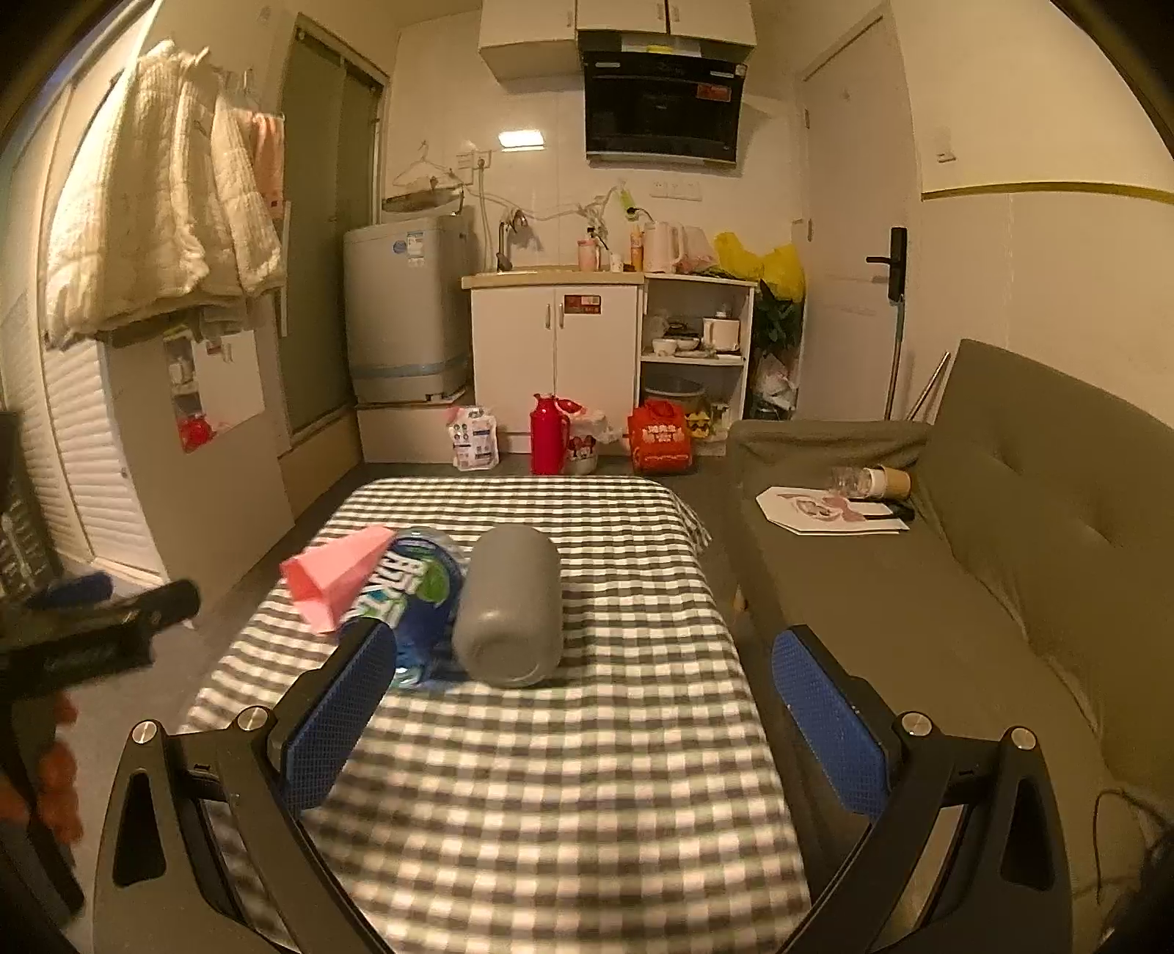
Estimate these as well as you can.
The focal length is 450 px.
Moving your eyes downward from the top of the picture, which do you hit first: the red flask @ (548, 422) or the grey cylinder @ (507, 634)? the red flask
If the grey cylinder @ (507, 634) and the red flask were towed in a line straight toward the camera, would the red flask be in front? no
